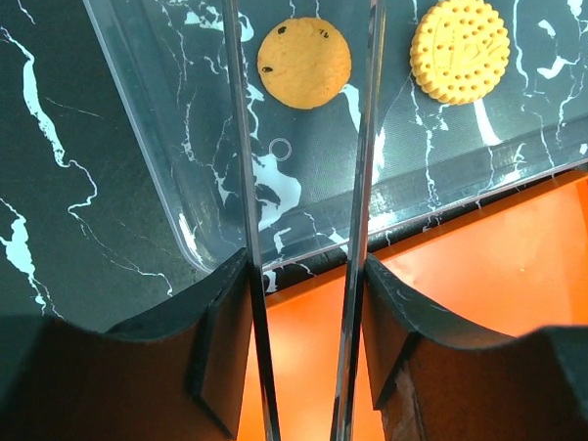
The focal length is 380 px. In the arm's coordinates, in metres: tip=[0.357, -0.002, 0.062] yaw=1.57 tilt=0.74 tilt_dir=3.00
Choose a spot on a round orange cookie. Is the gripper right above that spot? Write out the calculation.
Round orange cookie: pixel (460, 45)
Spot straight below the gripper: (298, 237)
Error right in the picture ~ 0.073 m
Error up in the picture ~ 0.094 m
Picture right, in the arm's axes = (cos(yaw), sin(yaw)) = (cos(1.57), sin(1.57)) = (0.001, 1.000)
Picture up, in the arm's axes = (-sin(yaw), cos(yaw)) = (-1.000, 0.001)
Move = error right * picture right + error up * picture up = 0.073 * (0.001, 1.000) + 0.094 * (-1.000, 0.001) = (-0.094, 0.073) m
Goal = tip + move = (0.357, -0.002) + (-0.094, 0.073) = (0.263, 0.071) m
Distance to move = sqrt((-0.094)**2 + 0.073**2) = 0.119 m
Lined up (within 0.02 m)? 0.119 >= 0.02, so no
